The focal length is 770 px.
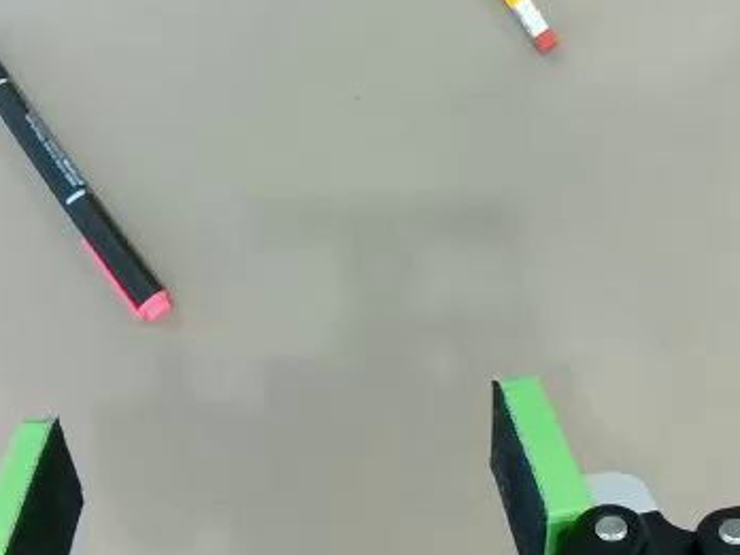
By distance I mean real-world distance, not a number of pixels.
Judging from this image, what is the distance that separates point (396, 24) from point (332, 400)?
126 millimetres

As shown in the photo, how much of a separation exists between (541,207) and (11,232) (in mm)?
183

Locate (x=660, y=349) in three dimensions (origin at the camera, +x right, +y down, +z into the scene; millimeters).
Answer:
(97, 25, 247)

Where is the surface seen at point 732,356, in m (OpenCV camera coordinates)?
(0.125, 0.029, 0.245)

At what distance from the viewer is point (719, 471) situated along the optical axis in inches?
9.66

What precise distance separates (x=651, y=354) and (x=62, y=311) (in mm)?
200

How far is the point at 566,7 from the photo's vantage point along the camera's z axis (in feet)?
0.81

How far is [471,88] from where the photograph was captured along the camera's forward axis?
9.78 inches

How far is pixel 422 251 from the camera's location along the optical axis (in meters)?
0.25

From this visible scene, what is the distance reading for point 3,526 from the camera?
10.7 centimetres

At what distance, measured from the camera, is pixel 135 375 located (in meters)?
0.25

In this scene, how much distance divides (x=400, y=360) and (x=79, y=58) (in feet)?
0.50

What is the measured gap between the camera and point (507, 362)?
24.8 cm

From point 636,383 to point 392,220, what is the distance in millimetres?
98

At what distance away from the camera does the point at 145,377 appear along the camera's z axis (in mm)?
252

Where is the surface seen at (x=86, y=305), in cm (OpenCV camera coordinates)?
(-9.7, 1.1, 25.3)

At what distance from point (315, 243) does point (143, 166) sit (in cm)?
6.5

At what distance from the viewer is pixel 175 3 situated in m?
0.25
